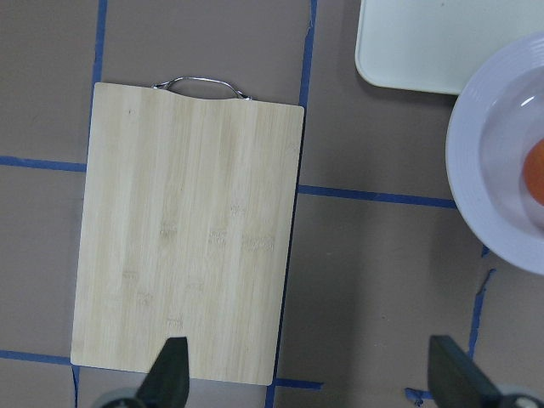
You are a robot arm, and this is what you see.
Input: sideways and vertical correction to aim the gripper at the white round plate @ (495, 127)?
a: 21.2 centimeters left, 11.0 centimeters up
b: 21.2 centimeters left, 11.0 centimeters down
c: 21.2 centimeters right, 11.0 centimeters down
d: 21.2 centimeters right, 11.0 centimeters up
Output: d
Input: Where does the bamboo cutting board @ (191, 178) sit relative to the end effector, in its frame, along all three axes?
a: 11.0 centimeters right, 5.5 centimeters up, 30.3 centimeters forward
b: 11.0 centimeters left, 5.5 centimeters up, 30.3 centimeters forward
c: 11.0 centimeters right, 5.5 centimeters down, 30.3 centimeters forward
d: 11.0 centimeters left, 5.5 centimeters down, 30.3 centimeters forward
Output: b
Input: Would moving the gripper 20 centimeters in its pointing direction leave it still before the white round plate @ (495, 127)?
a: No
b: Yes
Output: b
